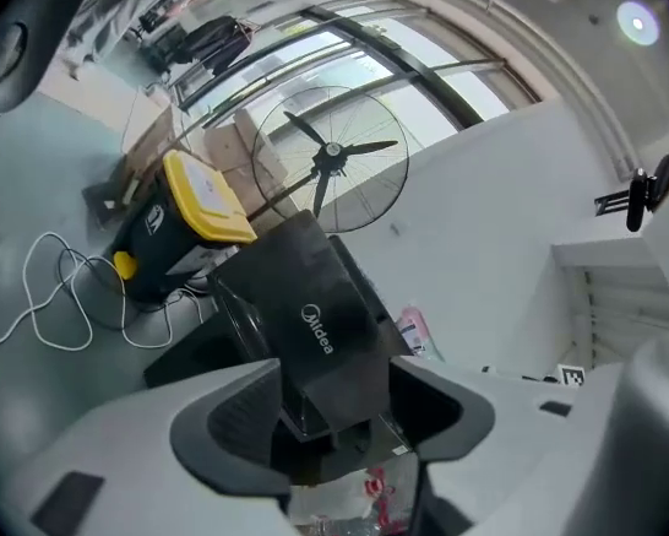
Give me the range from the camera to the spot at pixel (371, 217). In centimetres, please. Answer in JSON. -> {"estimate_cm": 91.6}
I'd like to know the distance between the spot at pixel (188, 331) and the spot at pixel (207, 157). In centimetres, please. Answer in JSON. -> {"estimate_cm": 102.5}
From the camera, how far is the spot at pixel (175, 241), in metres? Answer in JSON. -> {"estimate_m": 0.492}
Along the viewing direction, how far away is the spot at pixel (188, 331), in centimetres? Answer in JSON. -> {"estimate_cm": 78.5}
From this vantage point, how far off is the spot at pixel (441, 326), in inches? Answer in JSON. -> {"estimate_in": 42.6}
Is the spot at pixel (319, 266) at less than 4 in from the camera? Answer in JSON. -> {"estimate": false}
